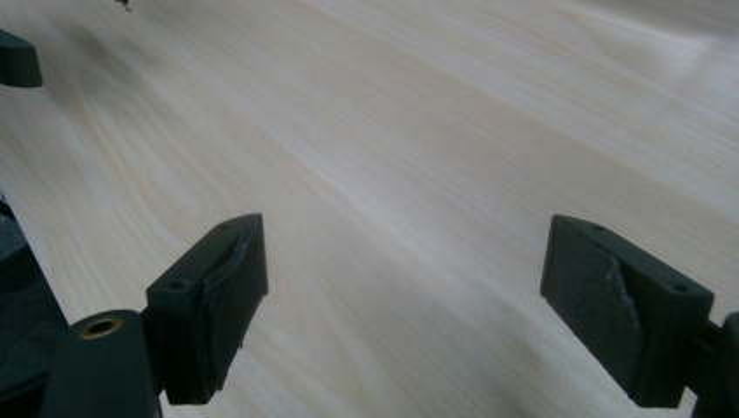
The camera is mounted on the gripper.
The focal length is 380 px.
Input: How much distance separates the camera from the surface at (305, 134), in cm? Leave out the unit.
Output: 17.4
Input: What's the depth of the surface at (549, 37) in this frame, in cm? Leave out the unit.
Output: 18.3
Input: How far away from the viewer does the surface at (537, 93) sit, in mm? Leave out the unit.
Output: 167
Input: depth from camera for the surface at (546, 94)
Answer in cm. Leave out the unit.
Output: 16.6
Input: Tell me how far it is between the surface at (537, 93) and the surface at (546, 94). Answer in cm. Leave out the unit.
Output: 0.4
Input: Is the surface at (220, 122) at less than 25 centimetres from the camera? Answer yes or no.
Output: Yes.
